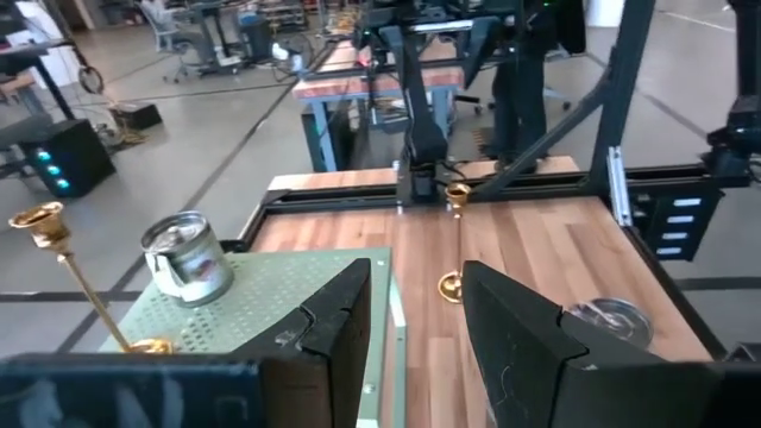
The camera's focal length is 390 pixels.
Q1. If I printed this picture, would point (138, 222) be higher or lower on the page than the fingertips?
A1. Higher.

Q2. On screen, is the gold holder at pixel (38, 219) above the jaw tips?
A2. Yes.

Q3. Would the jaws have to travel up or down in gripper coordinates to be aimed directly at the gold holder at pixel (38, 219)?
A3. Down.

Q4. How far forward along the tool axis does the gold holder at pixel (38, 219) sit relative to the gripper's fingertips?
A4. 174 millimetres.

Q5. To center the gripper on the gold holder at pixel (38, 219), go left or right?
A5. Left.

